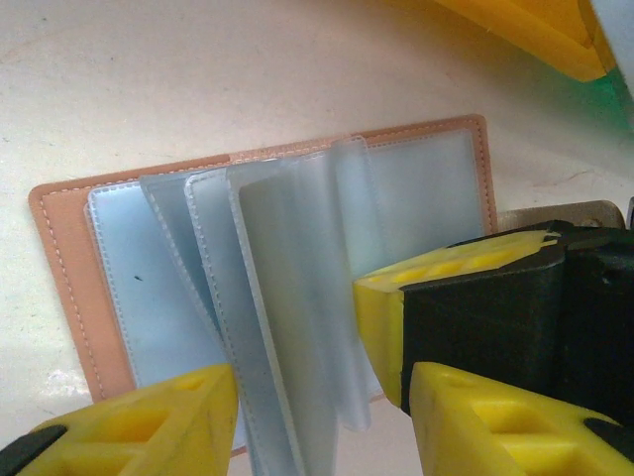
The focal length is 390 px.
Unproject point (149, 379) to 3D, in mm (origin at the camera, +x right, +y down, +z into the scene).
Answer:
(-55, 47, 127)

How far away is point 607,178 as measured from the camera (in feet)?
0.602

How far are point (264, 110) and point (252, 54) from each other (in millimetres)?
18

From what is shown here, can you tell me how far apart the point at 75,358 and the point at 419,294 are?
10.8 centimetres

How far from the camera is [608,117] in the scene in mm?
179

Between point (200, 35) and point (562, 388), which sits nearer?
point (562, 388)

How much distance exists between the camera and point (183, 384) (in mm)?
80

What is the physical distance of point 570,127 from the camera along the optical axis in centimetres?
17.3

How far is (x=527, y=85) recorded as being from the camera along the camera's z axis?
0.536 feet

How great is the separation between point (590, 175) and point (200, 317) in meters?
0.183

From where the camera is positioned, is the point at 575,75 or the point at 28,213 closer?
the point at 28,213

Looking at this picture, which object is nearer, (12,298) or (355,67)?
(12,298)

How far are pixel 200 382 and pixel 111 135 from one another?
8.2cm

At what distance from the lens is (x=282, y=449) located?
0.388 ft

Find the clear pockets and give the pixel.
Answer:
(288, 298)

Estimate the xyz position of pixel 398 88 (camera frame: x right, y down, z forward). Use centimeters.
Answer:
(3.0, -5.6, 14.6)

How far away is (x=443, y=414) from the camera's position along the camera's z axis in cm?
7.1

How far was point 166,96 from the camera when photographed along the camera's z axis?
0.122 metres
